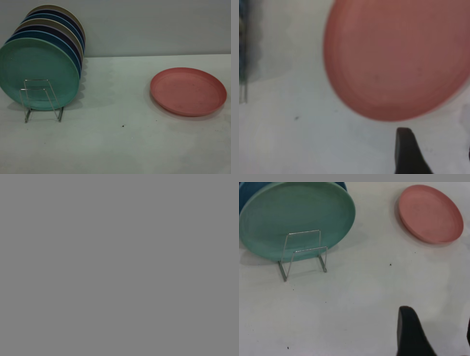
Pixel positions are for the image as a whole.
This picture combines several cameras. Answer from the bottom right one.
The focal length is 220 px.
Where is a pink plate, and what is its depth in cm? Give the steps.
Pixel: (430, 212)
Endpoints: (401, 194), (459, 237)
Apparent size = sqrt((459 - 401)^2 + (237 - 194)^2) = 72 px
Actual size ≈ 19.6 cm
Depth = focal length * actual size / apparent size = 220 * 19.6 / 72 = 59.9 cm
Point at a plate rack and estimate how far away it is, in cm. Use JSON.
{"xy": [309, 250], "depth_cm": 45.4}
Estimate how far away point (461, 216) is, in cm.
66.7
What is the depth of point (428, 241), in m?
0.582
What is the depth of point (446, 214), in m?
0.646
